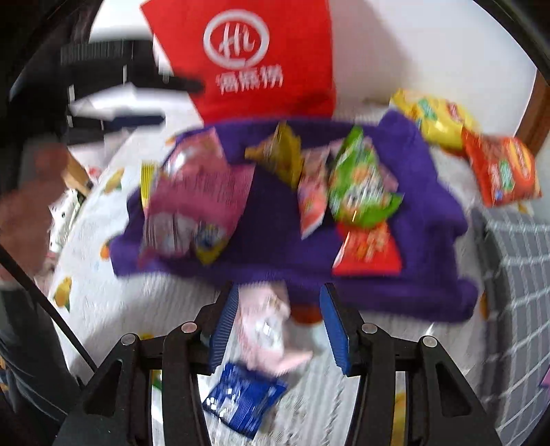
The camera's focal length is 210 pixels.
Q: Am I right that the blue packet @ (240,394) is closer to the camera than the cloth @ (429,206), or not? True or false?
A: true
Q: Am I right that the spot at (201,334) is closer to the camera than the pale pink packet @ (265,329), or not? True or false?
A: true
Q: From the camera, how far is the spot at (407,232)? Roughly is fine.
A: 18 centimetres, roughly.
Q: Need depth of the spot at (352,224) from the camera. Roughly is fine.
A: Estimated at 17 centimetres.
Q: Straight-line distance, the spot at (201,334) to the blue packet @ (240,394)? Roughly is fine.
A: That's roughly 10 centimetres.
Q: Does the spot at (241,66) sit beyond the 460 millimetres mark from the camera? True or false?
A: false
